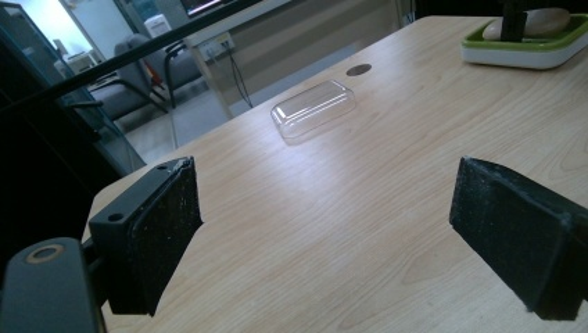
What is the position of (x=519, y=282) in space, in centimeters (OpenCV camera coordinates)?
(5.4, 2.8, 7.2)

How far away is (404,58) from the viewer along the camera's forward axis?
0.544 m

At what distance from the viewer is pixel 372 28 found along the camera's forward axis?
1567 millimetres

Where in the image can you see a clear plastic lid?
[314, 108]

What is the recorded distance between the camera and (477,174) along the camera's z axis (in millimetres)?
84

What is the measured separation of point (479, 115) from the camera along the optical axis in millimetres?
352

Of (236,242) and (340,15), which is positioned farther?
(340,15)

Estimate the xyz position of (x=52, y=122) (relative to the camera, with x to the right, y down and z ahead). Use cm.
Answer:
(-86.1, -15.6, 106.0)

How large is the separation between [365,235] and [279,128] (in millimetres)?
266

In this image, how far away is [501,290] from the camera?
0.205 meters

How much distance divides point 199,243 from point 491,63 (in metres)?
0.457

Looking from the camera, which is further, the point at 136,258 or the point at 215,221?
the point at 215,221

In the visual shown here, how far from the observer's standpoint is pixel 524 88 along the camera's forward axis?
361 mm

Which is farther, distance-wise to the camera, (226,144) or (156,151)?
(156,151)

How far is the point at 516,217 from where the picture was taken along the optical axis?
0.072 metres

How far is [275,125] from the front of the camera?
516 mm

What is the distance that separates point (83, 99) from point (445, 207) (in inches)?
67.39

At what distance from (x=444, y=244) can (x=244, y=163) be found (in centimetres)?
30.8
